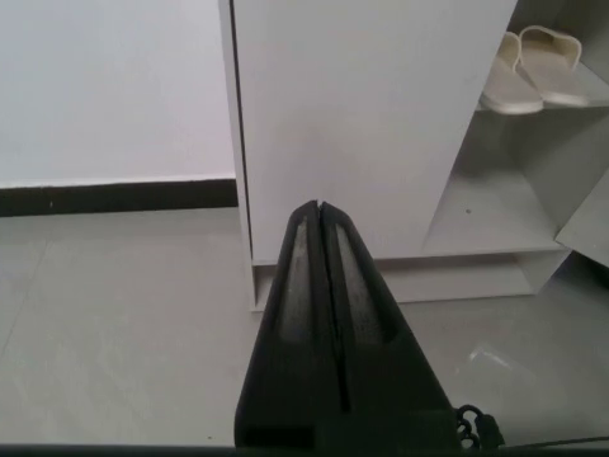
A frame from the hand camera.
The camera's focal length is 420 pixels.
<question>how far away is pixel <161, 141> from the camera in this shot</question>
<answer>approx. 25 inches</answer>
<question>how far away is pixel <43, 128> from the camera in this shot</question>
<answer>approx. 24 inches</answer>
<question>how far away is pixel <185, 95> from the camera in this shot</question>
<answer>approx. 24 inches</answer>
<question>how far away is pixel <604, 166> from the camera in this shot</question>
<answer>approx. 19 inches</answer>
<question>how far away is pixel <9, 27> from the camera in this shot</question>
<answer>approx. 20 inches</answer>
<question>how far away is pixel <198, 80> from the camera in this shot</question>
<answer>approx. 23 inches</answer>
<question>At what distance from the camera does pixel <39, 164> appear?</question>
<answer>approx. 25 inches</answer>
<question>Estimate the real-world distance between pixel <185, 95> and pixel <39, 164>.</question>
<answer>approx. 11 inches</answer>
